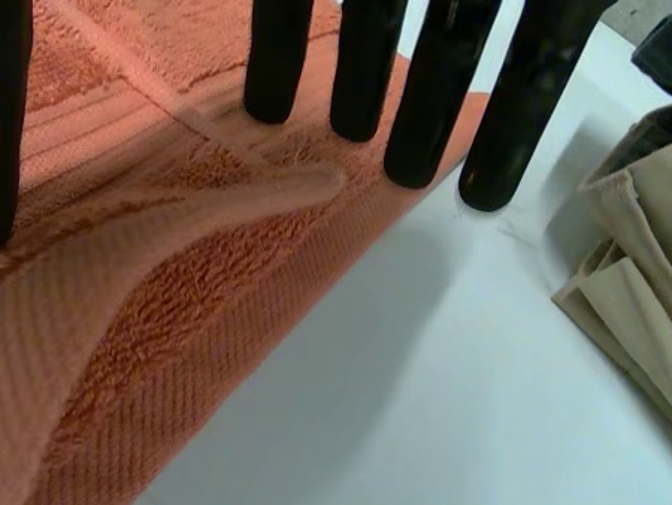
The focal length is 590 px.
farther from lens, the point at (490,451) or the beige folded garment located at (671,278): The beige folded garment located at (671,278).
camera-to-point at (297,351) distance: 13.9 cm.
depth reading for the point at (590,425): 17.1 cm.
